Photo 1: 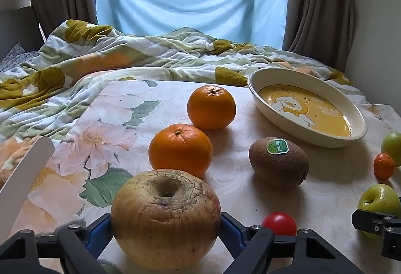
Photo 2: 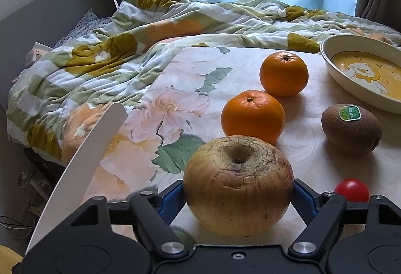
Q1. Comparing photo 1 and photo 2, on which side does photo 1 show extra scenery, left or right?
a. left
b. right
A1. b

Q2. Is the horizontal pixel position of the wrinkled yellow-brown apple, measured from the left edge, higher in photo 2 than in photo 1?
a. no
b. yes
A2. b

